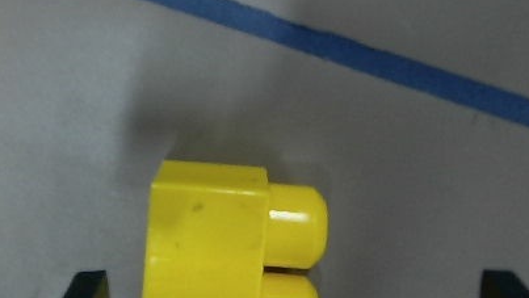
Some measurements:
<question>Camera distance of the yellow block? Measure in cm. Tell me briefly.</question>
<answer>Roughly 19.1 centimetres.</answer>
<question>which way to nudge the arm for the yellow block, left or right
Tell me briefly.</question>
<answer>Left, no doubt.</answer>
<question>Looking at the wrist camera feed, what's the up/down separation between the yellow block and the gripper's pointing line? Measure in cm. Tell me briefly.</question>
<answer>A correction of 0.3 centimetres up.</answer>
